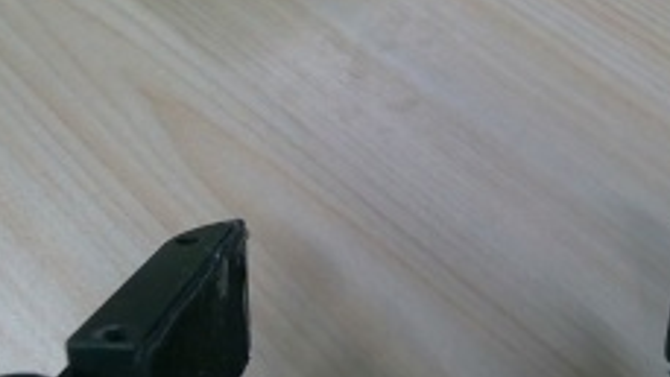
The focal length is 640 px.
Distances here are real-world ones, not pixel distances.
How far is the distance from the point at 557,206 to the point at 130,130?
0.093 m

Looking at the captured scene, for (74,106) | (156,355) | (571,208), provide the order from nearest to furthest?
1. (156,355)
2. (571,208)
3. (74,106)

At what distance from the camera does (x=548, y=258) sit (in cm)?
12.3

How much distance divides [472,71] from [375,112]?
0.078 ft

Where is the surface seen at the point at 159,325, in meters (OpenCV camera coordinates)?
(-0.018, 0.015, 0.069)

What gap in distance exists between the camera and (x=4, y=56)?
0.510ft

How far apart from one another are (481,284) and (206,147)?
0.213 feet

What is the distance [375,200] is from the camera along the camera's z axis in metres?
0.131

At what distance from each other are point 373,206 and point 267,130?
0.095 ft

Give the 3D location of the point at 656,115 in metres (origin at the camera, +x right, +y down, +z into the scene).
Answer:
(0.069, -0.016, 0.131)

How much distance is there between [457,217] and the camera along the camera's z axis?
12.8 cm

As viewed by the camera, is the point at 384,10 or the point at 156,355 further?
the point at 384,10

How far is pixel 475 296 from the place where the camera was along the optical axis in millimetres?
122

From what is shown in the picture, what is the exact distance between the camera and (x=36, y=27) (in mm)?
157

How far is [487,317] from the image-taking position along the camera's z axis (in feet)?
0.393

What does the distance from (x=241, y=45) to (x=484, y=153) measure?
0.199 ft

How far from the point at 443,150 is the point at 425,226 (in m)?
0.017

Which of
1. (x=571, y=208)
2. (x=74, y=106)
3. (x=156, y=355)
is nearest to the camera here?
(x=156, y=355)

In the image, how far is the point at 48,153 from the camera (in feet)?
0.473

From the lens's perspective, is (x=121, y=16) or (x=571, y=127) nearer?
(x=571, y=127)

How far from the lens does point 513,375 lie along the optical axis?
0.378 ft

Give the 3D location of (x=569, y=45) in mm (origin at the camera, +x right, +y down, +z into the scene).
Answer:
(53, -32, 140)

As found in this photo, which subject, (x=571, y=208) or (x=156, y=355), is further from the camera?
(x=571, y=208)
